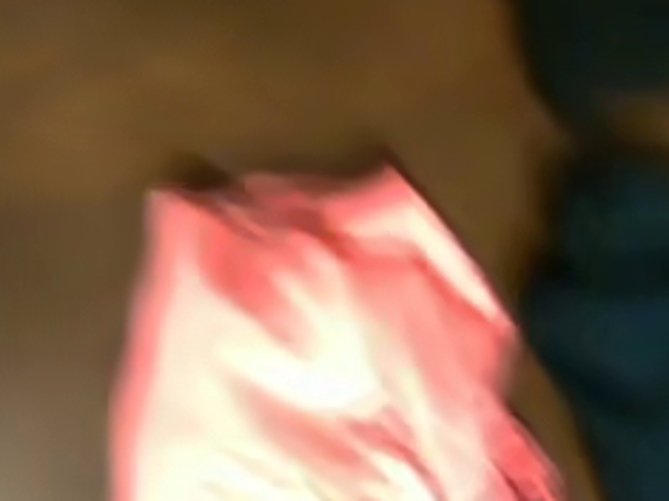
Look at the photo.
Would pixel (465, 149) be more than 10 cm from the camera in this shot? Yes.
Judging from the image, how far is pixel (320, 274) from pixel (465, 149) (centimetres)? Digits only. 9.1
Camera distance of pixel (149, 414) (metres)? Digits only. 0.278
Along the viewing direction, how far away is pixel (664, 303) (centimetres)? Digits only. 33.9
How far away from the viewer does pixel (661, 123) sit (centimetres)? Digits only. 36.5
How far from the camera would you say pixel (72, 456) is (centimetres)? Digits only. 30.2
